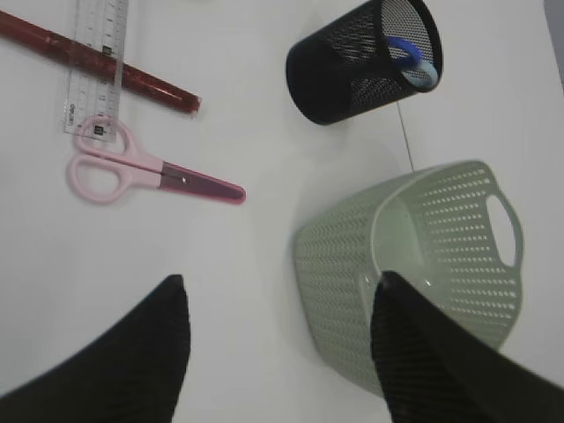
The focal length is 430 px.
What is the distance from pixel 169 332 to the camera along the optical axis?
0.10m

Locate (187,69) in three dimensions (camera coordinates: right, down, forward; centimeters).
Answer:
(-7.0, -9.1, 31.5)

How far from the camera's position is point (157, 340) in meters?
0.09

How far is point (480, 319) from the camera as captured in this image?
0.41 m

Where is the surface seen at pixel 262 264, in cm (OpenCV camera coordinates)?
(-1.7, 5.4, 33.0)

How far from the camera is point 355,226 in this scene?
0.954ft

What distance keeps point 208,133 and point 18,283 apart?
0.501 feet

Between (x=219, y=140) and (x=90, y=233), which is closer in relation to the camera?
(x=90, y=233)

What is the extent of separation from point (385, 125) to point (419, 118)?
70 mm

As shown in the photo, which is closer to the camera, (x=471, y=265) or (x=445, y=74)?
(x=471, y=265)

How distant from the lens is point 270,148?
355mm

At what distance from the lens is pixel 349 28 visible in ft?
1.08

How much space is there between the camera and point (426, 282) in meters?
0.46

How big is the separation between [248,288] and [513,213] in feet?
0.85

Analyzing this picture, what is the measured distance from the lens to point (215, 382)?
29.0 cm

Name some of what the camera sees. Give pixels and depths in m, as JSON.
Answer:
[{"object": "scissors", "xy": [145, 173], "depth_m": 0.276}, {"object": "basket", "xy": [414, 264], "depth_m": 0.456}]

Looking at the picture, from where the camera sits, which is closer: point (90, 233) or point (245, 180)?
point (90, 233)

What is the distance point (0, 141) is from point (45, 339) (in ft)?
0.35
